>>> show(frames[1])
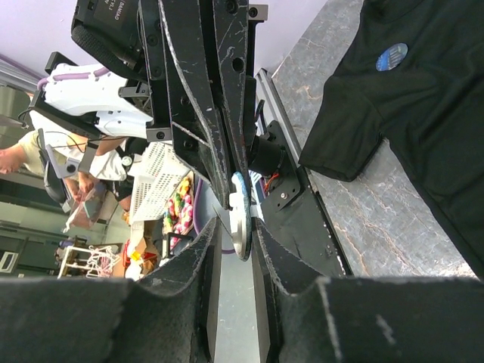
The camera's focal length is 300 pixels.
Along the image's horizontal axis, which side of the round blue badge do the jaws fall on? Left.
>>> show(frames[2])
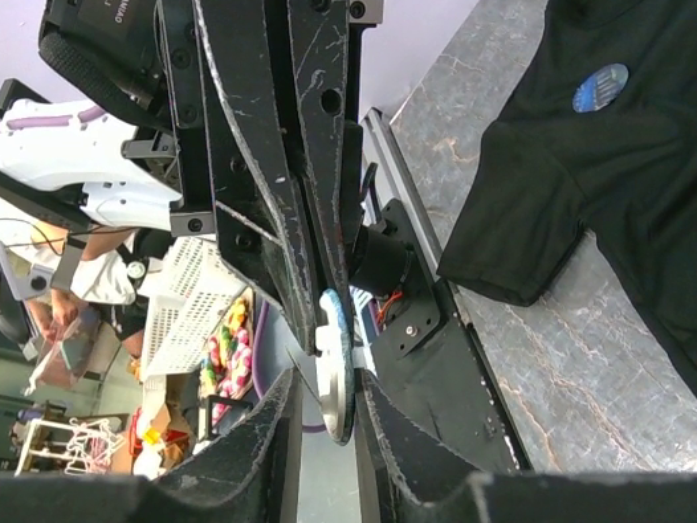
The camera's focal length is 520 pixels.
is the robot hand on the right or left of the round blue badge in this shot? Left.
